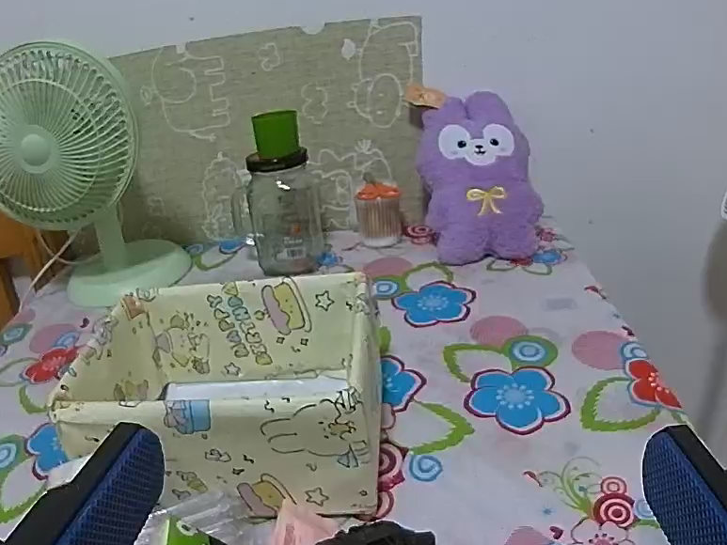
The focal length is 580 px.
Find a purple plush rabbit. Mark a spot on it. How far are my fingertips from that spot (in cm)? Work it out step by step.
Where the fingertips would meet: at (407, 423), depth ≈ 12.9 cm
Purple plush rabbit: at (471, 157), depth ≈ 66.3 cm
Forward = object depth - fingertip depth = 66.3 - 12.9 = 53.4 cm
Right of the fingertips ≈ 7.9 cm
Down from the fingertips ≈ -16.0 cm
Distance = √(forward² + right² + down²) = √(53.4² + 7.9² + (-16.0)²) = 56.3 cm
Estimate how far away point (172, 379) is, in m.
0.454
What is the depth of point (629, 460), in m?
0.354
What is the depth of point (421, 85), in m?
0.732
